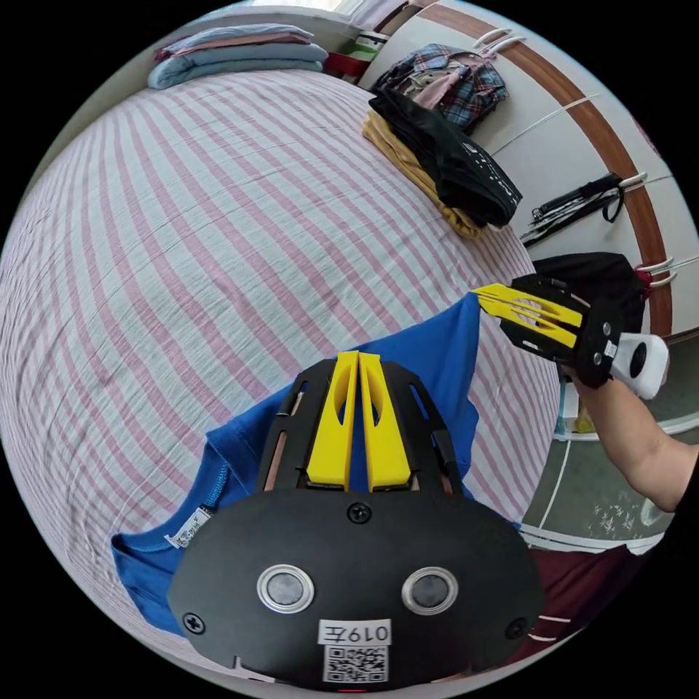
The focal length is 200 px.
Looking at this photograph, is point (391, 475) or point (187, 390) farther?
point (187, 390)

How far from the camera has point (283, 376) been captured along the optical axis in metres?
0.187

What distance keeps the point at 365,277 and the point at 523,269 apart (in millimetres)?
545

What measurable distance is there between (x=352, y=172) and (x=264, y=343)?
0.297 meters

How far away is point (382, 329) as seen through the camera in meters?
0.236

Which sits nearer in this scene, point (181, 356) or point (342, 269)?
point (181, 356)

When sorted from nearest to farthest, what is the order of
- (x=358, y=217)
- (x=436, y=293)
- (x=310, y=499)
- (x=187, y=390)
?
1. (x=310, y=499)
2. (x=187, y=390)
3. (x=358, y=217)
4. (x=436, y=293)

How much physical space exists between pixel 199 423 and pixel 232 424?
43mm

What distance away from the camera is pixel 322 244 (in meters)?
0.215

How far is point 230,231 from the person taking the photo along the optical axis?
0.567 feet

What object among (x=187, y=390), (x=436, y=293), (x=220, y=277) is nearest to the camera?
(x=187, y=390)

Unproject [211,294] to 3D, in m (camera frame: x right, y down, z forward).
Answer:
(-0.132, -0.056, 0.161)

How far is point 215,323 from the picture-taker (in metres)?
0.162

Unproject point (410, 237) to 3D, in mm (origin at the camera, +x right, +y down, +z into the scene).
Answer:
(88, -177, 274)

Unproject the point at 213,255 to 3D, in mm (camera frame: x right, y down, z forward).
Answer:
(-139, -100, 164)

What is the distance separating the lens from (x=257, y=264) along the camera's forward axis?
18.2 cm

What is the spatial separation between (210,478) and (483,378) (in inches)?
15.44

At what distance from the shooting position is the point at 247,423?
0.145m

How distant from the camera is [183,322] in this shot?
5.83 inches

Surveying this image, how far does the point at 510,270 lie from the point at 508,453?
438 millimetres

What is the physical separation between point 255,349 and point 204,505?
0.160 metres

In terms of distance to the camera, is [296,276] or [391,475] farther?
[296,276]

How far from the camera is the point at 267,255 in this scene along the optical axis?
7.37 inches
